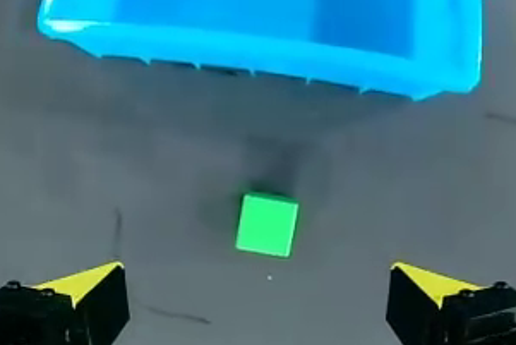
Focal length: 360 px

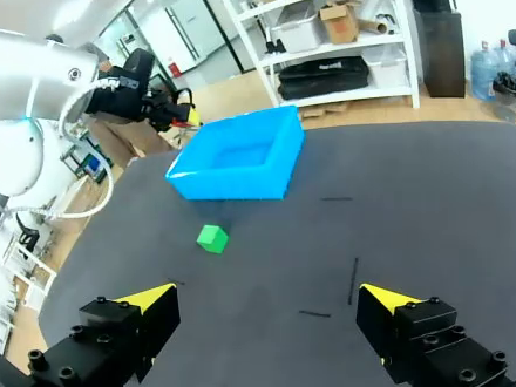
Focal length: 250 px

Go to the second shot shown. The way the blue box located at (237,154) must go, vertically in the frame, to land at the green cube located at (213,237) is down.
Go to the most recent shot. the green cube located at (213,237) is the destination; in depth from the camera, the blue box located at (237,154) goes closer
